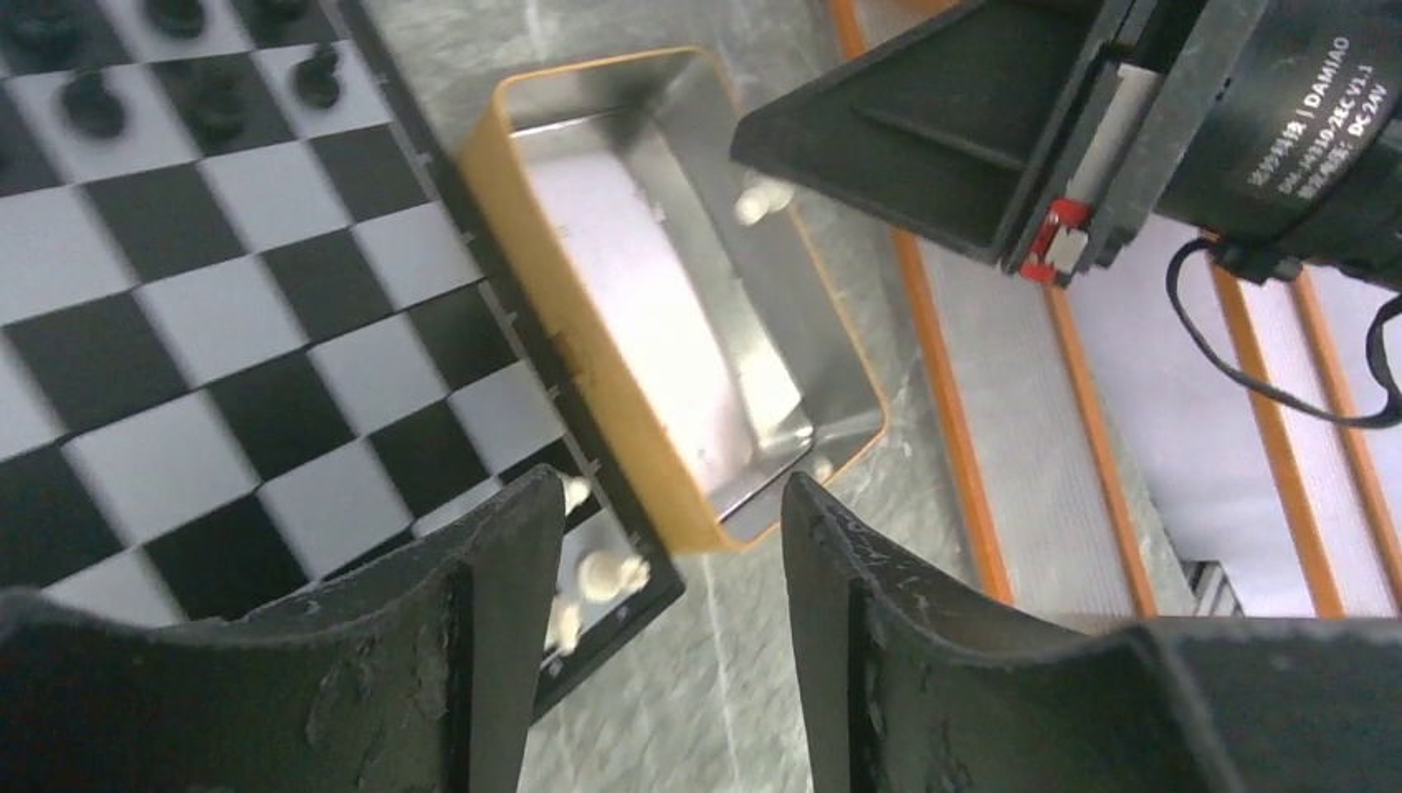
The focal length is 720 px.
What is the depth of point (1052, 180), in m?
0.161
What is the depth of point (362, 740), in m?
0.062
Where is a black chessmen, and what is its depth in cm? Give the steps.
Position in the image: (313, 75)
Edges: (314, 49), (318, 108)
Size in pixels = sqrt((318 - 314)^2 + (108 - 49)^2) = 59 px
Physical size ≈ 2.1 cm
Distance from the camera = focal length * physical size / size in pixels = 720 * 2.1 / 59 = 25.6 cm
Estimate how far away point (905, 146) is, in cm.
18.5
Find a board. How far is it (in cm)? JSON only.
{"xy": [285, 379], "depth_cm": 21.5}
